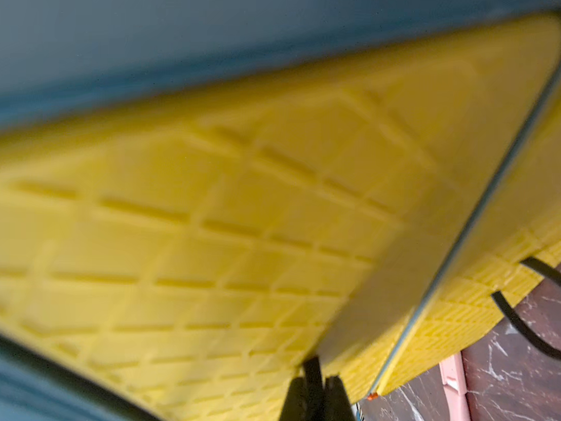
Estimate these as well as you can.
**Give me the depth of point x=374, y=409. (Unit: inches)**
It's about 18.4 in away.

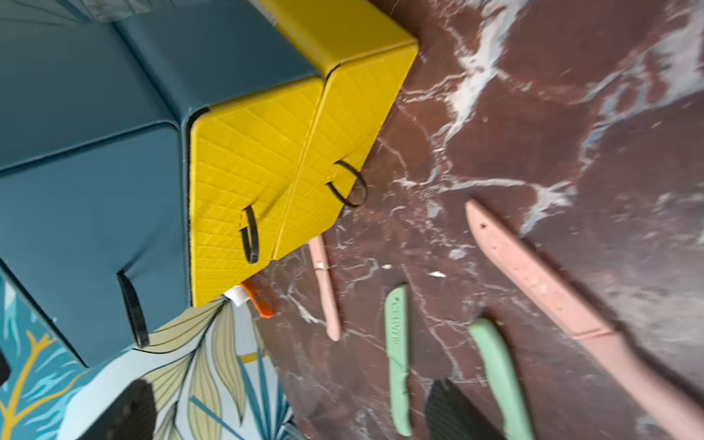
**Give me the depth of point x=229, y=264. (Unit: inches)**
It's about 10.0 in away.

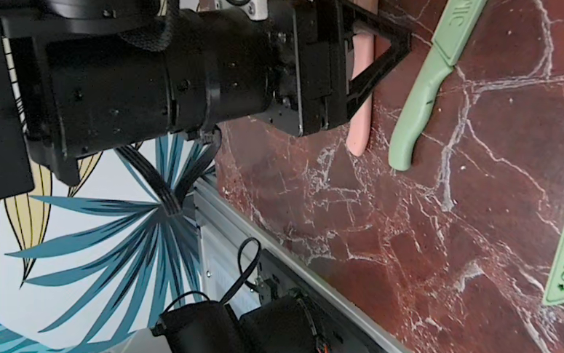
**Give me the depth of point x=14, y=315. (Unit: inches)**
It's about 26.7 in away.

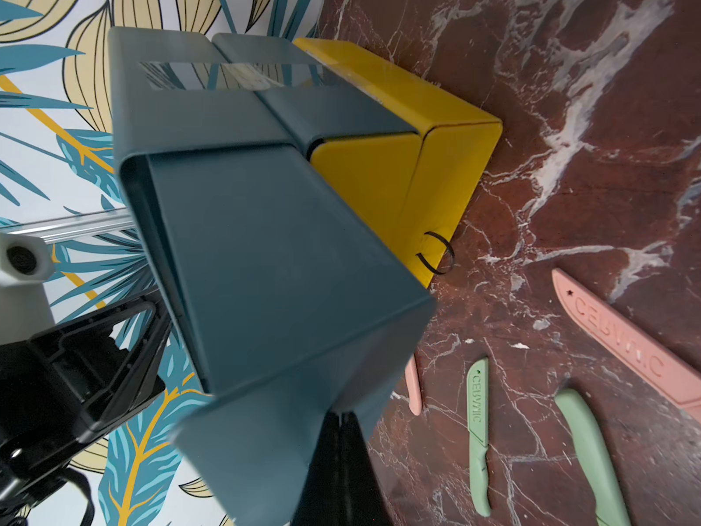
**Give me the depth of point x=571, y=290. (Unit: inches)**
It's about 7.7 in away.

